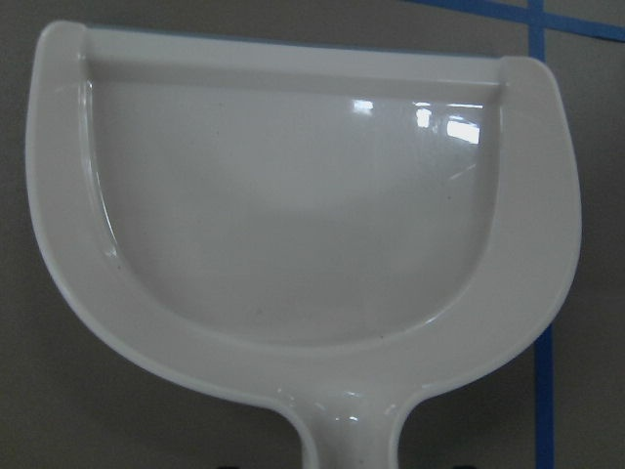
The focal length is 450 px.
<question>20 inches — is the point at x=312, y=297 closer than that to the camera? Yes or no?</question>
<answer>Yes</answer>
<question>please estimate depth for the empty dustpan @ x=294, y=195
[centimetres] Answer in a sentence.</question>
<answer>The range from the camera to the empty dustpan @ x=294, y=195 is 22.2 centimetres.</answer>
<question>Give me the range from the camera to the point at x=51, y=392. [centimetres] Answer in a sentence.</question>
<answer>The camera sees the point at x=51, y=392 at a depth of 19.5 centimetres.</answer>
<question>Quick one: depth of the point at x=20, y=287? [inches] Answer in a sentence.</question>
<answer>The z-distance from the camera to the point at x=20, y=287 is 7.8 inches.</answer>
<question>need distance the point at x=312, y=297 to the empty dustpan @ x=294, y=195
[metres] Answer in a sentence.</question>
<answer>The Euclidean distance from the point at x=312, y=297 to the empty dustpan @ x=294, y=195 measures 0.050 metres.</answer>
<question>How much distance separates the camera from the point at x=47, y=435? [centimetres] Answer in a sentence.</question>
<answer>The distance between the lens and the point at x=47, y=435 is 19.3 centimetres.</answer>
